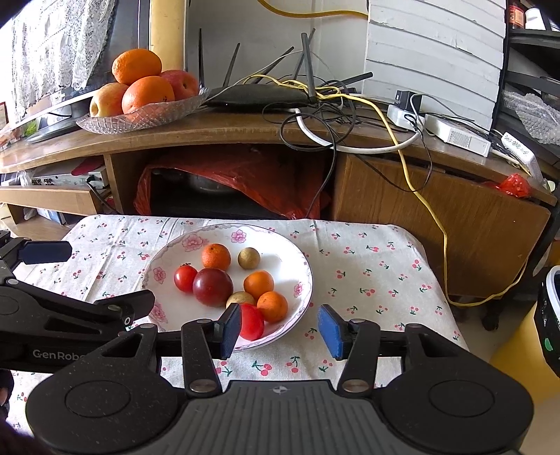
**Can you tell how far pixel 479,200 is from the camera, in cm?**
32.0 cm

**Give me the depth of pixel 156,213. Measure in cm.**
43.8 cm

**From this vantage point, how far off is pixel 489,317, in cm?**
50.2 cm

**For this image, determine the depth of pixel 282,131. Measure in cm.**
31.4 cm

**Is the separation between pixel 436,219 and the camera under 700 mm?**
yes

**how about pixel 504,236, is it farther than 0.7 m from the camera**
no

